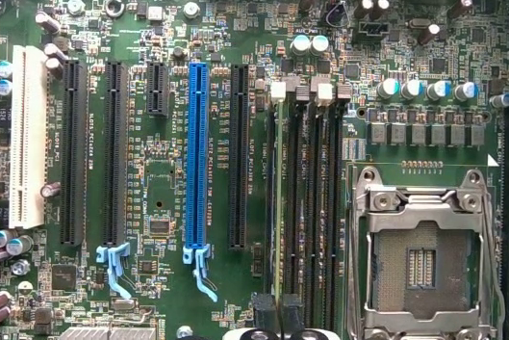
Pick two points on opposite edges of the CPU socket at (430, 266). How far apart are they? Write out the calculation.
Physical span ≈ 7.8 cm
Edges: (347, 266), (495, 266)
Apparent span = 495 - 347 = 148 px
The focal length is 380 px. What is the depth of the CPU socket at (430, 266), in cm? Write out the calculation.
Depth = focal length · physical span / apparent span = 380 · 7.8 / 148 = 20.0 cm
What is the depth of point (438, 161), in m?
0.199
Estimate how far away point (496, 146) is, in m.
0.200
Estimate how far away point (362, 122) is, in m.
0.197
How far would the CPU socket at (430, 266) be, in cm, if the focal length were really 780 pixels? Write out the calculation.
Depth = focal length · physical span / apparent span = 780 · 7.8 / 148 = 41.1 cm
